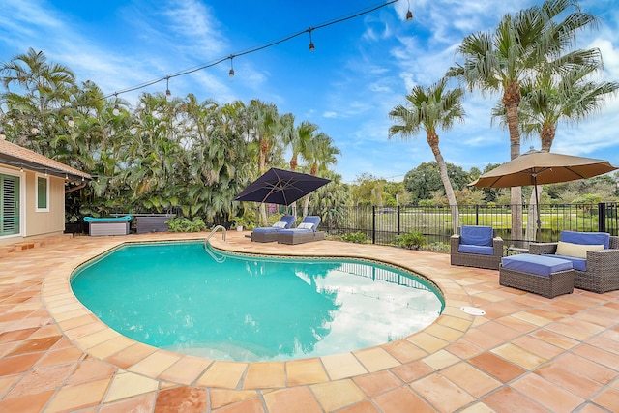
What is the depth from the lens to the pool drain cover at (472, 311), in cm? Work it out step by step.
Opposite edges: (460, 309), (485, 313)
Physical span parallel to the image plane ≈ 32.1 cm
Span in the image = sqrt((485 - 460)^2 + (313 - 309)^2) = 25 px
Focal length ≈ 280 px
Depth = focal length * physical span / span in the image = 280 * 32.1 / 25 = 359.5 cm
